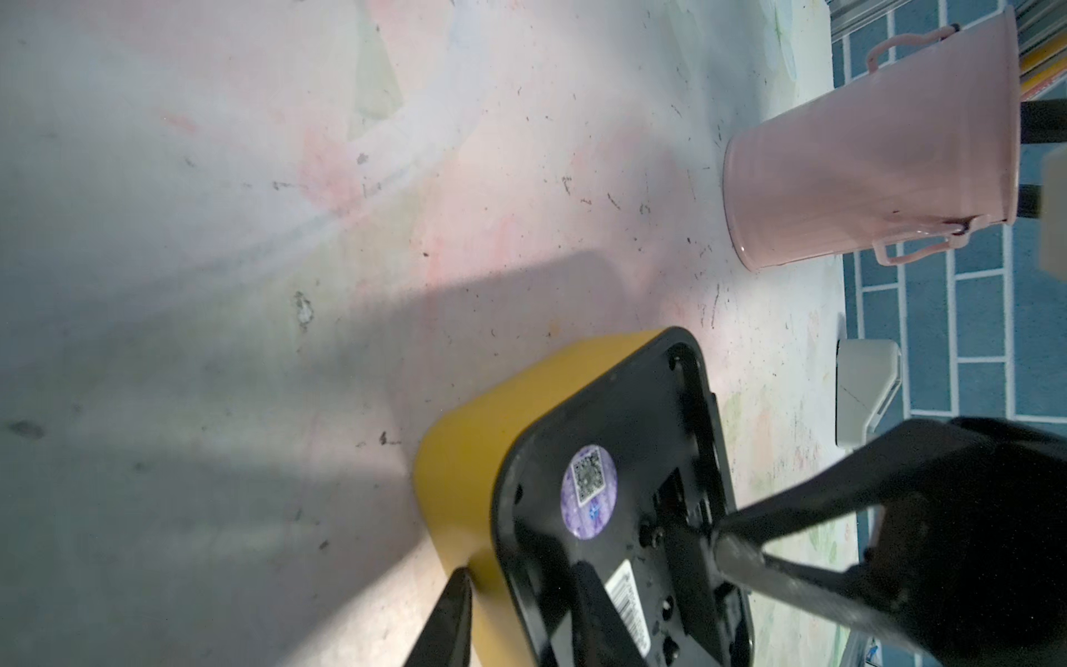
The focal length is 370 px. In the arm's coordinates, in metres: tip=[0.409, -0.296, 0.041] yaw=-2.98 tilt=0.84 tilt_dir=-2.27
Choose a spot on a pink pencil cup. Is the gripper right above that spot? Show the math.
Pink pencil cup: pixel (866, 155)
Going straight down, the gripper lands at: (523, 565)
Error right in the picture ≈ 0.193 m
Error up in the picture ≈ 0.148 m
Picture right, in the arm's axes = (cos(yaw), sin(yaw)) = (cos(-2.98), sin(-2.98)) = (-0.987, -0.161)
Picture up, in the arm's axes = (-sin(yaw), cos(yaw)) = (0.161, -0.987)
Move = error right × picture right + error up × picture up = 0.193 × (-0.987, -0.161) + 0.148 × (0.161, -0.987) = (-0.167, -0.177) m
Goal = tip + move = (0.409, -0.296) + (-0.167, -0.177) = (0.242, -0.473) m
Length of the move = √((-0.167)² + (-0.177)²) = 0.243 m
Lined up (within 0.02 m)? 0.243 ≥ 0.02, so no
